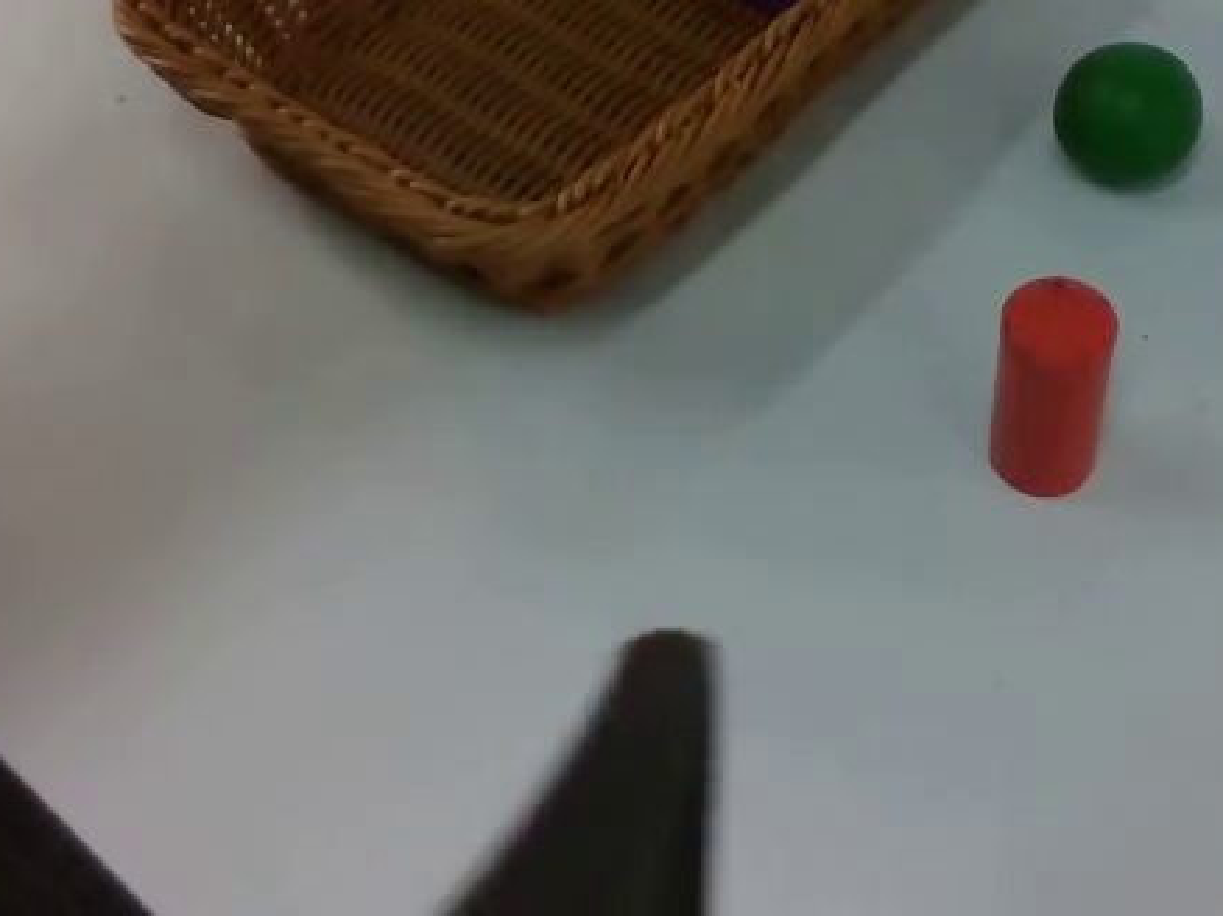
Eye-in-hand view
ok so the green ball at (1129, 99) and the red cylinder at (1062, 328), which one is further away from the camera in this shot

The green ball

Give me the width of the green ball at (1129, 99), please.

4.4cm

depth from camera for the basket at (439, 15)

59.6cm

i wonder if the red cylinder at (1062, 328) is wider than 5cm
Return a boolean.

False

